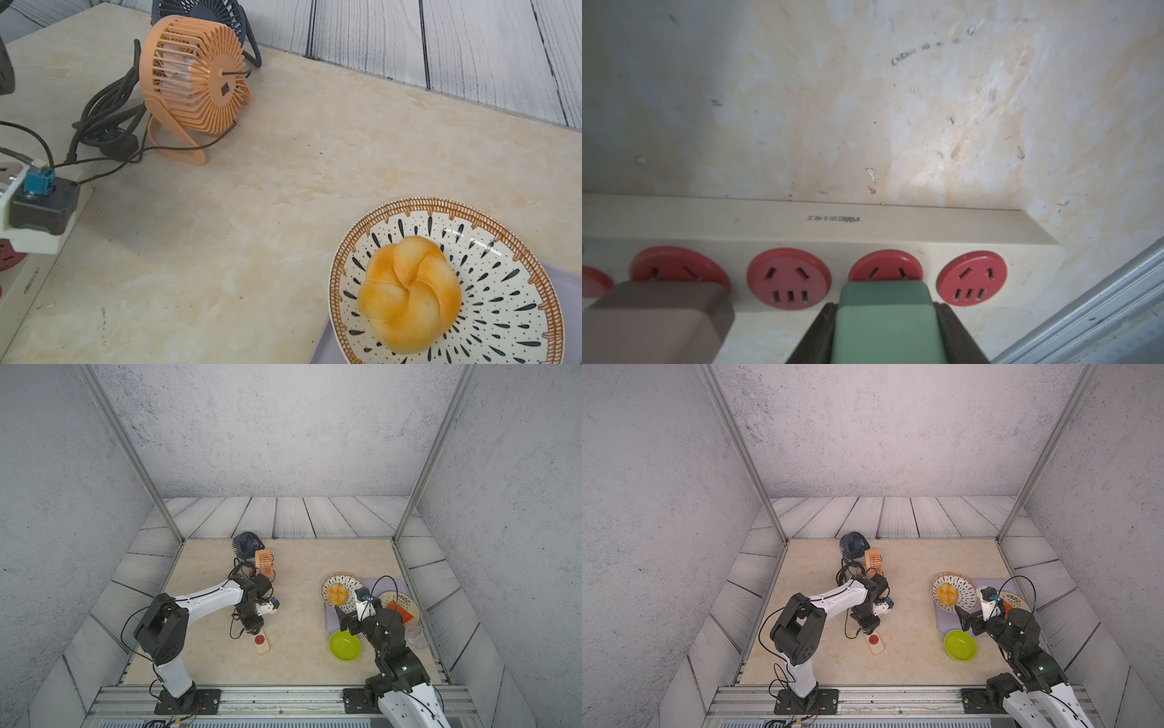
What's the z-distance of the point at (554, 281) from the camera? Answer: ~0.318 m
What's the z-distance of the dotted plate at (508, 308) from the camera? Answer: ~0.296 m
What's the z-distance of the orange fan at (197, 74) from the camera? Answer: ~0.424 m
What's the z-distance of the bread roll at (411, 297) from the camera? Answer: ~0.289 m
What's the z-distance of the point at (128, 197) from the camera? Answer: ~0.448 m
